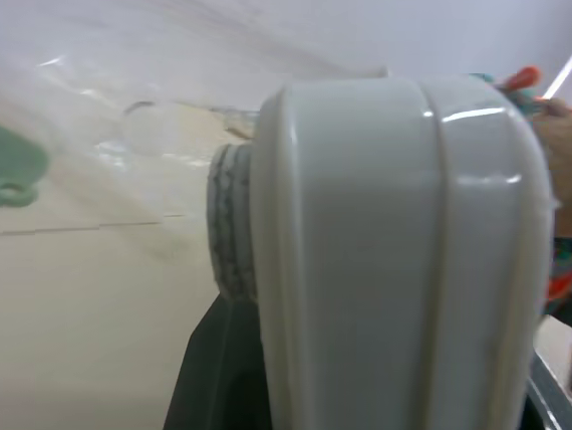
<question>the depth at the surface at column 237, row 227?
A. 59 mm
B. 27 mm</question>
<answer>A</answer>
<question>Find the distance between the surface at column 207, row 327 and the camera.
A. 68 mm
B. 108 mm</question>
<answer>A</answer>
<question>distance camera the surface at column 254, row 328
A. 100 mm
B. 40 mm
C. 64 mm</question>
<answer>C</answer>
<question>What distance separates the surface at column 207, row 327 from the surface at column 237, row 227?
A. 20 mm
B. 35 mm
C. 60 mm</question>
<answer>A</answer>
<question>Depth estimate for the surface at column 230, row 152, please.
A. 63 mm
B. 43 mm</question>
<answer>A</answer>
